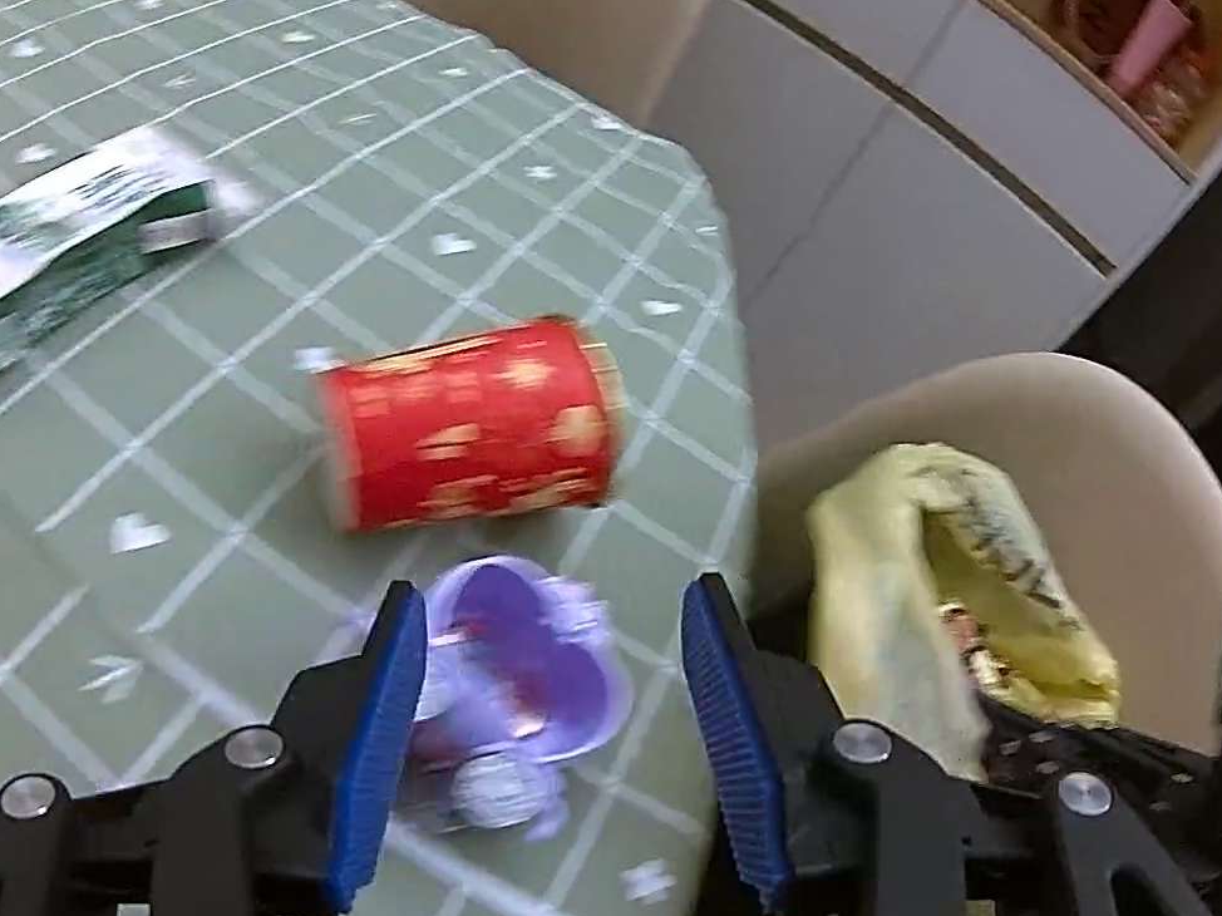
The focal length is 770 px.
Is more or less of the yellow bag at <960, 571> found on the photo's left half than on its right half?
Less.
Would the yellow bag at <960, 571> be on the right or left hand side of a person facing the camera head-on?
Left.
